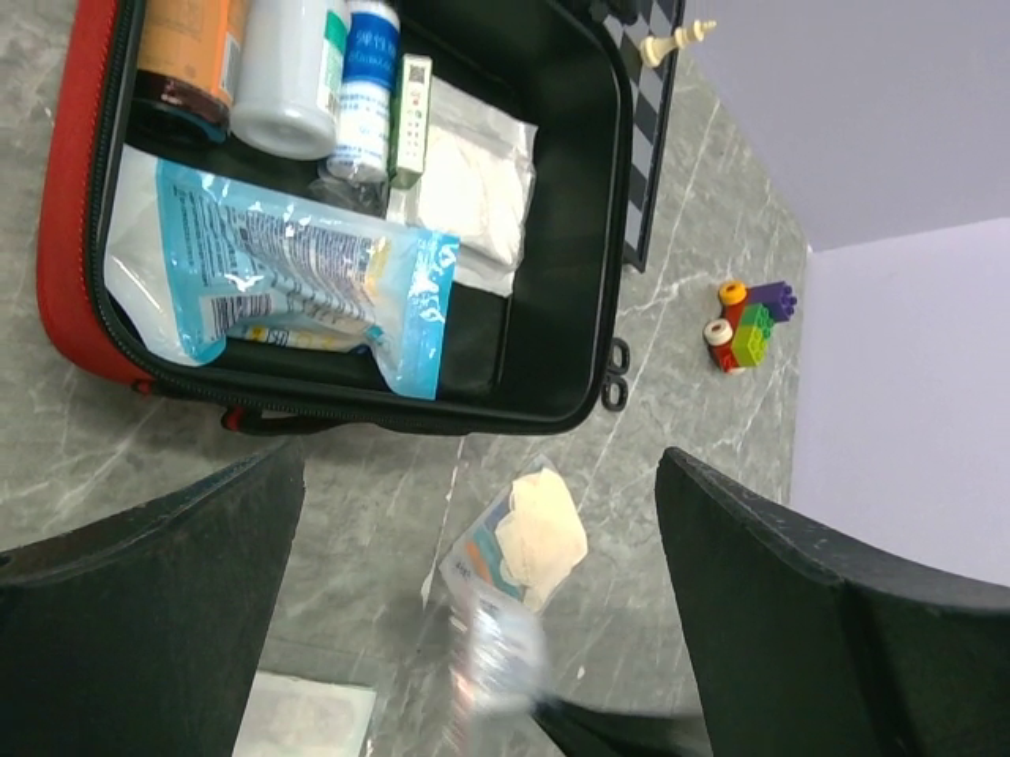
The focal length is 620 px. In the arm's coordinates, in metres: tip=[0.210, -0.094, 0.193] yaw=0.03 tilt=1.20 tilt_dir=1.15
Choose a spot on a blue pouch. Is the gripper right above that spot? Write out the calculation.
Blue pouch: at (292, 276)
Spot straight below the gripper: (178, 451)
Gap right in the picture ~ 0.025 m
Gap up in the picture ~ 0.077 m
Picture right, in the arm's axes = (cos(yaw), sin(yaw)) = (cos(0.03), sin(0.03)) = (1.000, 0.030)
Picture up, in the arm's axes = (-sin(yaw), cos(yaw)) = (-0.030, 1.000)
Move = gap right * picture right + gap up * picture up = 0.025 * (1.000, 0.030) + 0.077 * (-0.030, 1.000) = (0.023, 0.078) m
Goal = tip + move = (0.210, -0.094) + (0.023, 0.078) = (0.233, -0.016) m
Distance to move = sqrt(0.023**2 + 0.078**2) = 0.081 m
Lined up (within 0.02 m)? 0.081 >= 0.02, so no
